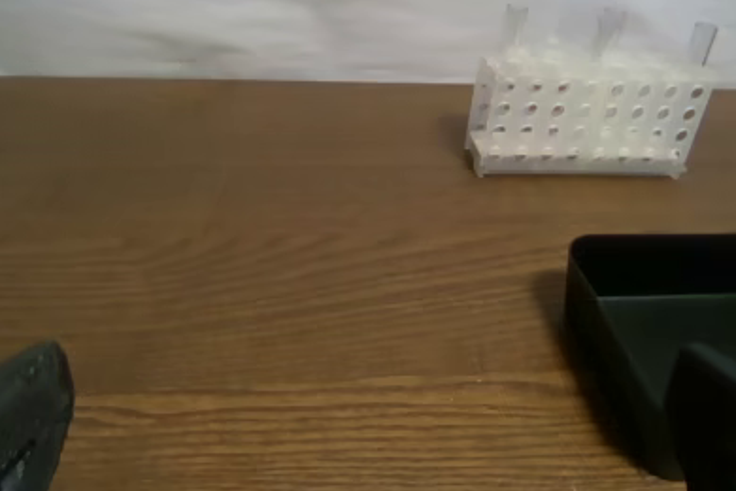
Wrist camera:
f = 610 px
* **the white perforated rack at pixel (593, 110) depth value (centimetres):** 47.5
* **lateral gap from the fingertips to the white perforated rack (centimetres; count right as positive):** 16.6
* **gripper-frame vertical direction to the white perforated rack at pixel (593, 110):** down
